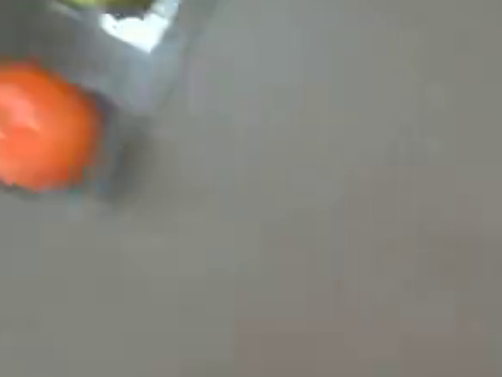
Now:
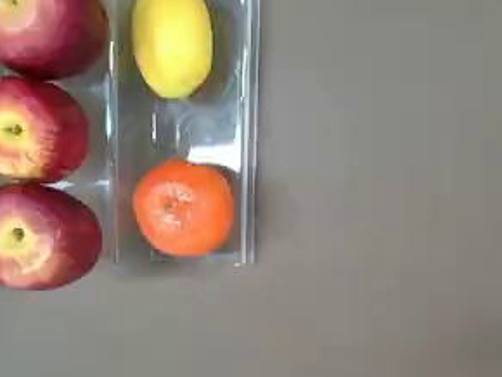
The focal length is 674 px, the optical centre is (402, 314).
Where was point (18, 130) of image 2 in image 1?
out of view
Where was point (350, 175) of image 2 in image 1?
[247, 174]
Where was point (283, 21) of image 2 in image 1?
out of view
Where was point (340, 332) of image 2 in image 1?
[162, 335]
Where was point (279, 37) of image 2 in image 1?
out of view
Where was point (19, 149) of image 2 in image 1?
out of view
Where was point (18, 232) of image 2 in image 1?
out of view
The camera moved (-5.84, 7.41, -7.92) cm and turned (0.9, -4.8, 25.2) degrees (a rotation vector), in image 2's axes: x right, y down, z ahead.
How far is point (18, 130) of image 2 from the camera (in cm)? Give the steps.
Same point in image 1: out of view, so can't triangulate
Depth ≈ 43.1 cm
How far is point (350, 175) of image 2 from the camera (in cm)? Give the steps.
Same point in image 1: (247, 174)
Lens distortion: small
Corrected for the turn = (247, 174) rotated by (-0.9, 4.8, -25.2) degrees = (263, 253)
Disparity in x = 263 - 350 = -87 px
Pixels from centre = 263 - 402 = -139 px
Depth = (focal length * move right - pixels from centre * move ahead) / disparity = (674 * (-5.84) - (-139) * (-7.92)) / (-87) = (-3936.16 - 1100.88) / (-87) = -5037.04 / (-87) = 57.9 cm
